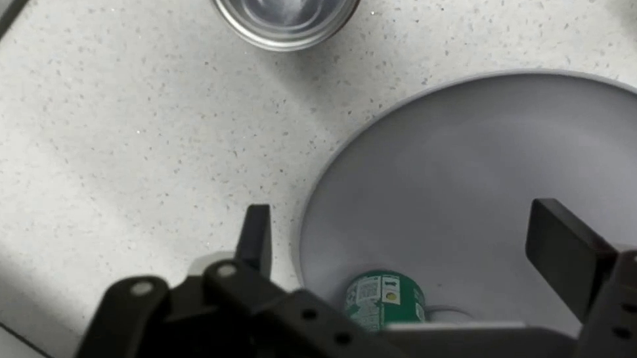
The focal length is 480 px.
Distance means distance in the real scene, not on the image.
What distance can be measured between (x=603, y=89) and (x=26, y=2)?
1.074 feet

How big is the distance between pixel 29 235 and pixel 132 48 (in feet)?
0.602

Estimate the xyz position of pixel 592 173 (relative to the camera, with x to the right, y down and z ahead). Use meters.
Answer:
(0.164, -0.004, 0.289)

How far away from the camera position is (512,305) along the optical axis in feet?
1.131

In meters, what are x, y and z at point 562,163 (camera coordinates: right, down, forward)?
(0.145, -0.010, 0.288)

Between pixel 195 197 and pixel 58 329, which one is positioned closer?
pixel 195 197

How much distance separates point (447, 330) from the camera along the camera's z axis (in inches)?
3.71

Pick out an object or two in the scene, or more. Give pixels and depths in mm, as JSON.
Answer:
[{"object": "green can", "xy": [383, 299], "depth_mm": 314}, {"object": "grey plate", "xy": [477, 165], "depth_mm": 295}]

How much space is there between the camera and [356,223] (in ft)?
1.066

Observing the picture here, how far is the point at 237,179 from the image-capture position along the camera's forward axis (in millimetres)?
321

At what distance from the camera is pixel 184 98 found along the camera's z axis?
0.295 m

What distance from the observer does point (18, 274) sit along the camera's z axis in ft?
1.268

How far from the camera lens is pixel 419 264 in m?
0.336

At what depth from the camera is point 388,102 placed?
0.932 ft

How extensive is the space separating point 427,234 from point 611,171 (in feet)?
0.376

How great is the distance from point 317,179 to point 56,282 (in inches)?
9.68

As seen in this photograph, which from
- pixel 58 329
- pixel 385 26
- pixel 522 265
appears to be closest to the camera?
pixel 385 26

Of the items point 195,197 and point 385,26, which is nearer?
point 385,26
